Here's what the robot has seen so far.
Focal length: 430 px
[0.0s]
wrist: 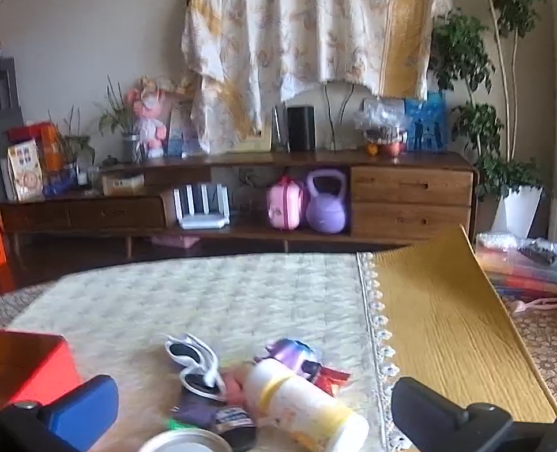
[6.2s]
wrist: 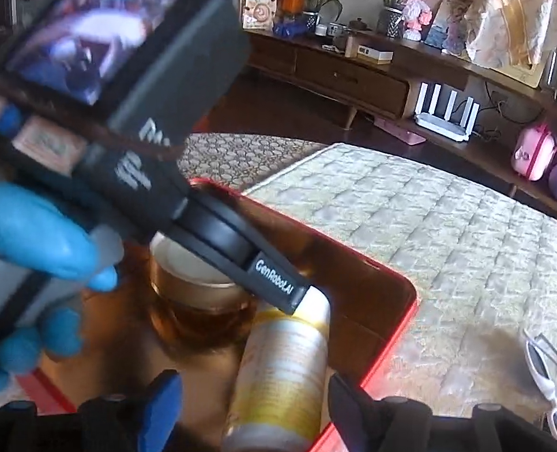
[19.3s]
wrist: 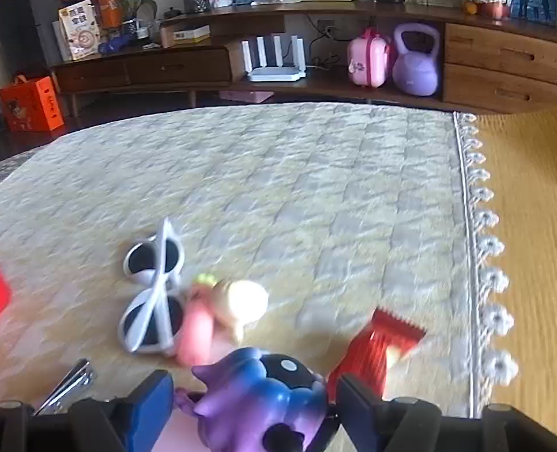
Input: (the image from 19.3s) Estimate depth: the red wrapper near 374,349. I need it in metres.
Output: 0.19 m
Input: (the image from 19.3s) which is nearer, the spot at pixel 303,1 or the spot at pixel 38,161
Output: The spot at pixel 38,161
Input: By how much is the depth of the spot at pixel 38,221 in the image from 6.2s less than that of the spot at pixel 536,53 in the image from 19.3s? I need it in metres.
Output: 1.04 m
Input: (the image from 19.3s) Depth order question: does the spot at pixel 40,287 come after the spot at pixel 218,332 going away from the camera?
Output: Yes
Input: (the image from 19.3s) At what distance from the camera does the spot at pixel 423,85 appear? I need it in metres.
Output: 1.41 m
